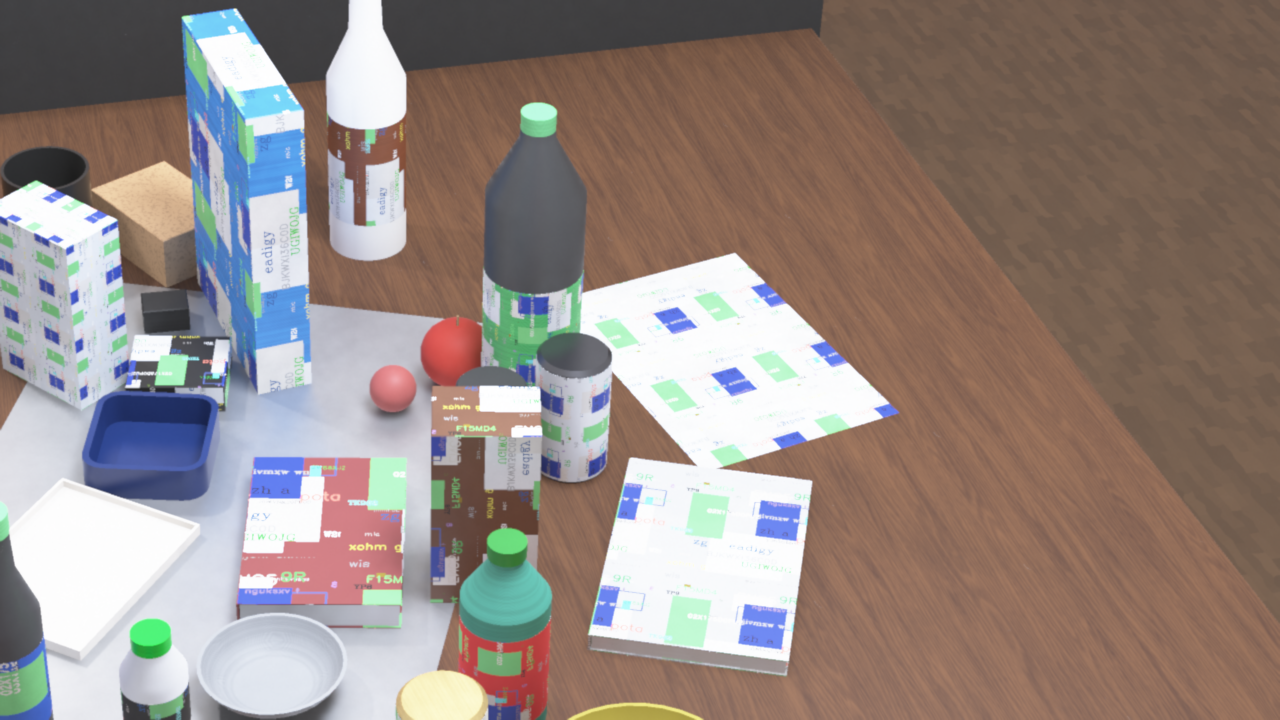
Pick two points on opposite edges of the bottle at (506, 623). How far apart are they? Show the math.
Physical size ~ 6.8 cm
Opposite edges: (459, 622), (550, 625)
Size in pixels = sqrt((550 - 459)**2 + (625 - 622)**2) = 91 px
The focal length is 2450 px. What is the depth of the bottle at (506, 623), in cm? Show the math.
Depth = focal length * physical size / size in pixels = 2450 * 6.8 / 91 = 183.1 cm
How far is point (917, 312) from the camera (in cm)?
240.6
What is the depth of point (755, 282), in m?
2.434
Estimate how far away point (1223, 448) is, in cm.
328.4
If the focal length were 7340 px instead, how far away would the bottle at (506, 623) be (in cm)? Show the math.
Depth = focal length * physical size / size in pixels = 7340 * 6.8 / 91 = 548.5 cm
